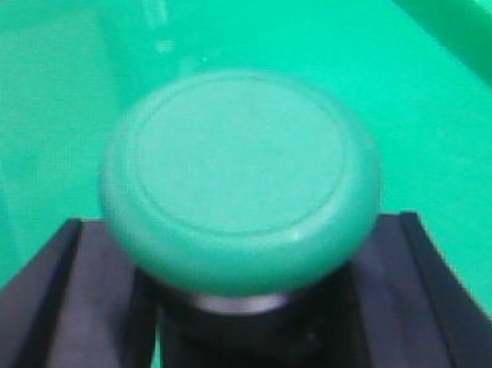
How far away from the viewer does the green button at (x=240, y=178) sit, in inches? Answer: Close to 3.5 in.
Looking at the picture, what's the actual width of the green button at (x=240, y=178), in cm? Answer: Around 3.4 cm, I'd say.
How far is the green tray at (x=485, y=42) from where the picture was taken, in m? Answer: Its depth is about 0.340 m.
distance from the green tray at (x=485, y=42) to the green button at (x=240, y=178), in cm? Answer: 27.5 cm or so.
